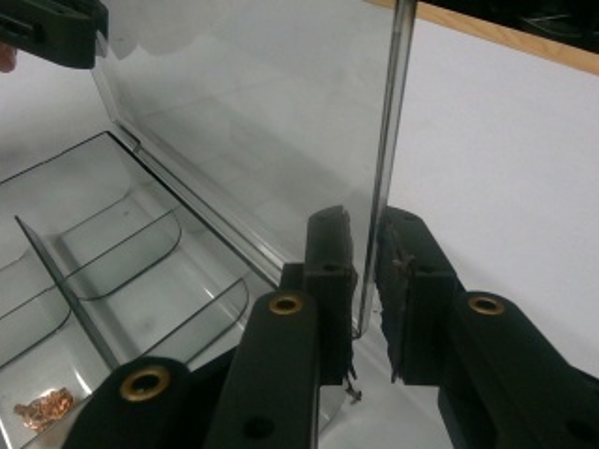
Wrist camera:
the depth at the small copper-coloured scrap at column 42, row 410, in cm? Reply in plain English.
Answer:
16.9 centimetres.
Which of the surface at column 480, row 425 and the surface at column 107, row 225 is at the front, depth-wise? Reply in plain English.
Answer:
It looks like the surface at column 480, row 425 is nearer.
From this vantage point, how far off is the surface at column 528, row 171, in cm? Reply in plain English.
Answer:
About 23.5 centimetres from the camera.
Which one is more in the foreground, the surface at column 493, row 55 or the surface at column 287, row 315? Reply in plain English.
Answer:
The surface at column 287, row 315 is closer to the camera.
